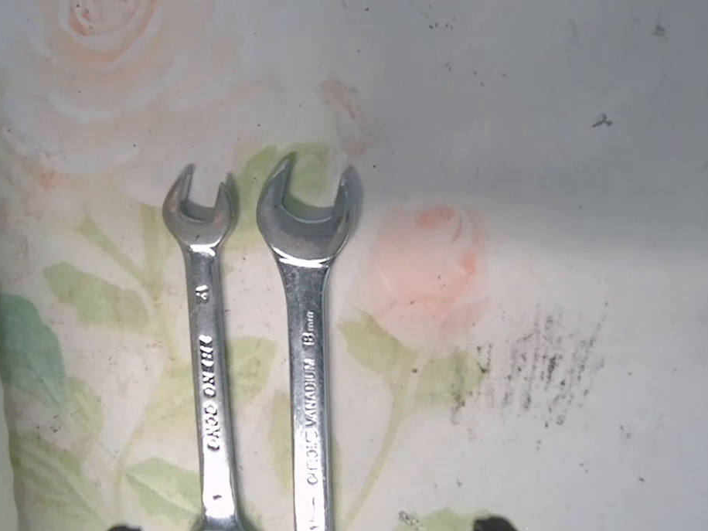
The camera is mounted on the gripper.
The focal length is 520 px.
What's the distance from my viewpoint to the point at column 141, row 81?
7.4 inches
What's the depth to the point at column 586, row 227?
7.5 inches
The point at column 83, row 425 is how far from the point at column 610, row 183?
8.4 inches
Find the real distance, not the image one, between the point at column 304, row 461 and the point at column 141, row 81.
5.8 inches
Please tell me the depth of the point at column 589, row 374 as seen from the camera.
7.6 inches
